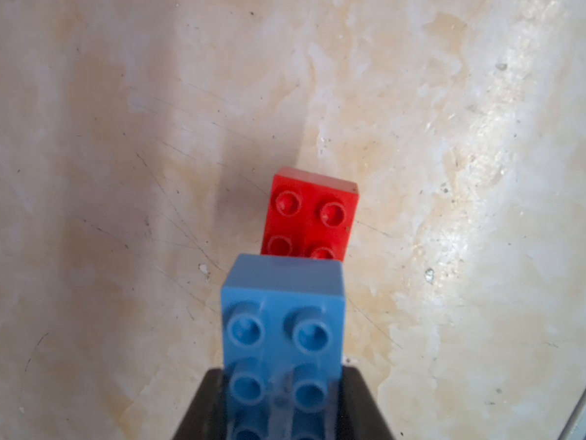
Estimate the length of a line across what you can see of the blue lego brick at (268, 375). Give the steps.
Actual span ≈ 2.8 cm
Edge pixels: (226, 374), (339, 377)
Span in the image = √((339 - 226)² + (377 - 374)²) = 113 px
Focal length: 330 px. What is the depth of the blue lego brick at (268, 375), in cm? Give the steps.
Depth = focal length × actual span / span in the image = 330 × 2.8 / 113 = 8.2 cm
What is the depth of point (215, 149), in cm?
20.1
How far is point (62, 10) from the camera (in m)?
0.20
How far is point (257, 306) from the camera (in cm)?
8.0
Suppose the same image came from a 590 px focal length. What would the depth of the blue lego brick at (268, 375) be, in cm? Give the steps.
Depth = focal length × actual span / span in the image = 590 × 2.8 / 113 = 14.6 cm
